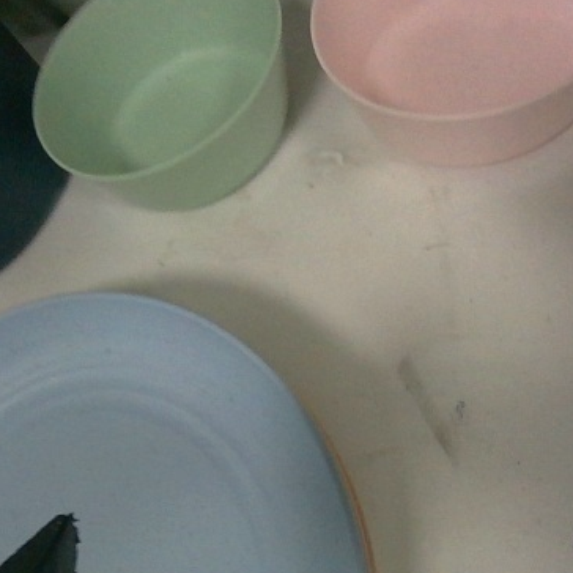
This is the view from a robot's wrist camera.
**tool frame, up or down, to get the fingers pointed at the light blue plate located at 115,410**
The gripper should go down.

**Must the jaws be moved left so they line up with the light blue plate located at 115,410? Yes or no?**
Yes.

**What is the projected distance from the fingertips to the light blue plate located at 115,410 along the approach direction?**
5.6 inches in the pointing direction.

